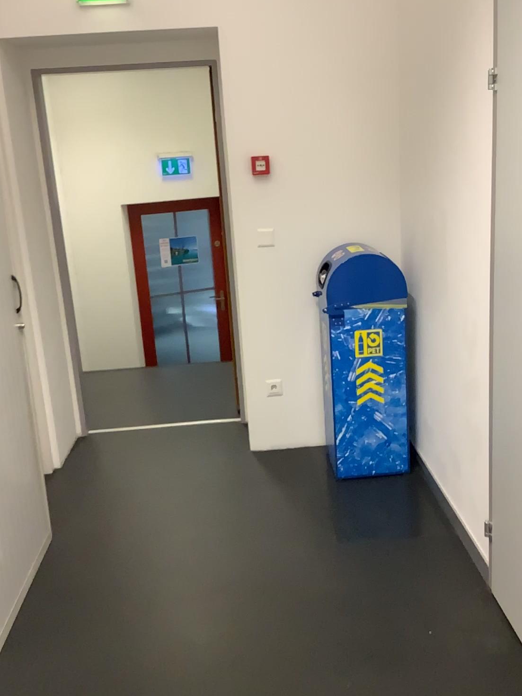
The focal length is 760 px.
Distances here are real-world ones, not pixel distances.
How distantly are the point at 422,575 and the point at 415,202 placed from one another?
1628 millimetres

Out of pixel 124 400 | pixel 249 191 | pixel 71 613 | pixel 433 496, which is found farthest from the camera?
pixel 124 400

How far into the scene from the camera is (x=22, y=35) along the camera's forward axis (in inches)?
137

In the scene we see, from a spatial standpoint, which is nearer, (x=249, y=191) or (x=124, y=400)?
(x=249, y=191)

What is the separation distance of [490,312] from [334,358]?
3.78 feet

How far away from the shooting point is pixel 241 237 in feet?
12.3

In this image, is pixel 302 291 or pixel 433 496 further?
pixel 302 291

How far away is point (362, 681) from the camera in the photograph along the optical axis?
7.56 ft

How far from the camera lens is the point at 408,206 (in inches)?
139

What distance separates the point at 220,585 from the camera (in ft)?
9.38

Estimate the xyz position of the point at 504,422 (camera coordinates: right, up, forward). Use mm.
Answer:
(773, -236, 2398)

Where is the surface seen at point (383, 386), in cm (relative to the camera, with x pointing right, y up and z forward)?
(56, -18, 348)

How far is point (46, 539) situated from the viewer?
10.6ft

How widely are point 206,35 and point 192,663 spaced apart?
2699 mm

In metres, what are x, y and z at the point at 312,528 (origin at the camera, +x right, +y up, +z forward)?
(0.22, -0.76, 3.23)

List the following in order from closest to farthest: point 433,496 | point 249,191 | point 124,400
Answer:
point 433,496
point 249,191
point 124,400

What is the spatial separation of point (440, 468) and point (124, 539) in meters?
1.37

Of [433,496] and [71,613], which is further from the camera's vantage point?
[433,496]

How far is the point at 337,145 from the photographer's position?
3.66m

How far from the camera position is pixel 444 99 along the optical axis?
2817 millimetres

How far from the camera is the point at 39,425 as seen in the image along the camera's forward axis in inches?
130

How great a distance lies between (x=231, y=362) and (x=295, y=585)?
57.9 inches

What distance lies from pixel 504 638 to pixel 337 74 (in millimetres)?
2536
